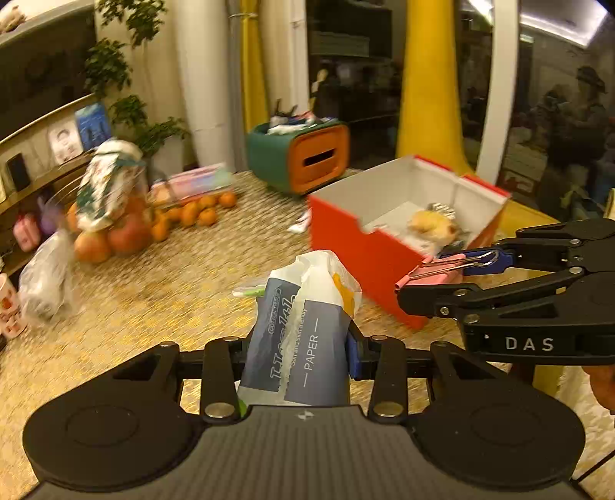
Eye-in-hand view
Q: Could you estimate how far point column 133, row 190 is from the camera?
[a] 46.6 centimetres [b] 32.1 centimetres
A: a
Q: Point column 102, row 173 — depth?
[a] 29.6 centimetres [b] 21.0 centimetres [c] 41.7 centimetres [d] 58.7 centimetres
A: c
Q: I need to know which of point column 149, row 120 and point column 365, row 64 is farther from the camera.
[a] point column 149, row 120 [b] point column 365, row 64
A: b
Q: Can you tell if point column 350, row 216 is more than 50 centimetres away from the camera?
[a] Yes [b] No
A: b
